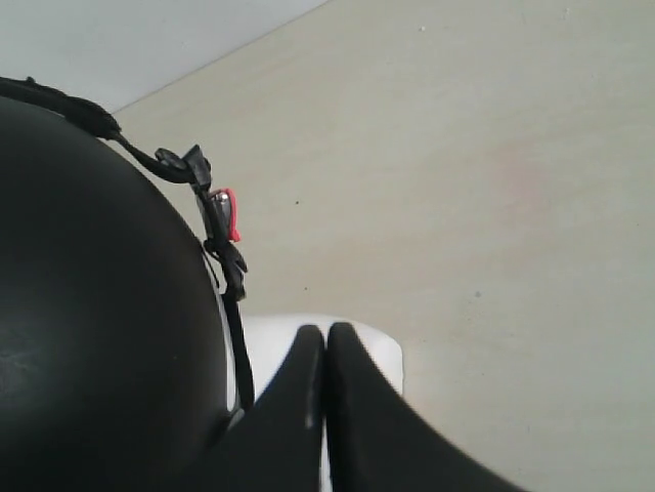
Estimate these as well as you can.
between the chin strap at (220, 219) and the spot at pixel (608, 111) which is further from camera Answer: The spot at pixel (608, 111).
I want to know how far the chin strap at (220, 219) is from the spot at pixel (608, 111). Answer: My estimate is 30.7 centimeters.
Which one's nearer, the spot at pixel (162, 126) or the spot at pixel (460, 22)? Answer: The spot at pixel (460, 22), by the look of it.
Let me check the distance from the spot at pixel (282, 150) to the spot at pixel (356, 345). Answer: Best guess: 48.1 centimeters.
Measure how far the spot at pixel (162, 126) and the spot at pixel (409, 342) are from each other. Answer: 50.4 centimeters
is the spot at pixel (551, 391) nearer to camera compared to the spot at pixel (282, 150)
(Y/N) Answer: Y
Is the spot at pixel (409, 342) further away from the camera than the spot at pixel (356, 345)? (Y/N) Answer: Y
